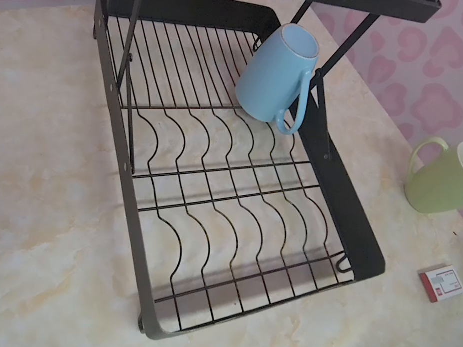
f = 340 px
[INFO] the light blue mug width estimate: 84 mm.
